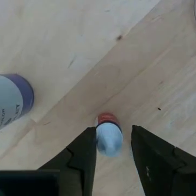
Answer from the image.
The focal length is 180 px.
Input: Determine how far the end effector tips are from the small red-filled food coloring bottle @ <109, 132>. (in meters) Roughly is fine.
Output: 0.01 m
